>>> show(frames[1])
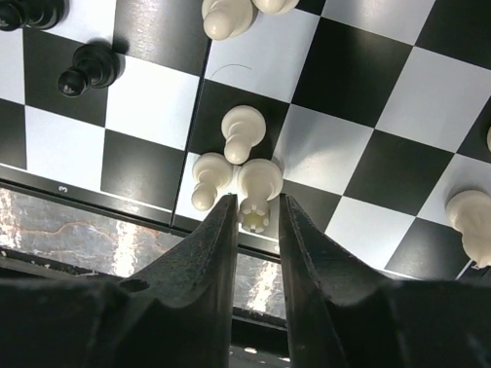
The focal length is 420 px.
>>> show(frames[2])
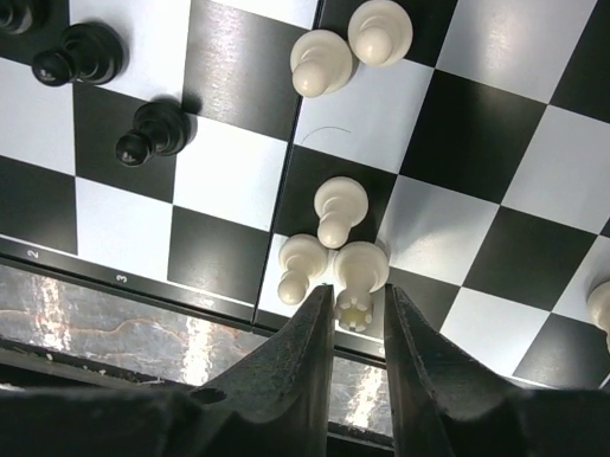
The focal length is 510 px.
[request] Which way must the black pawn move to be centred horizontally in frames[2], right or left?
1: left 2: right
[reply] 2
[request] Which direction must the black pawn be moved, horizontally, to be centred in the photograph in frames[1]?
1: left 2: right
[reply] 2
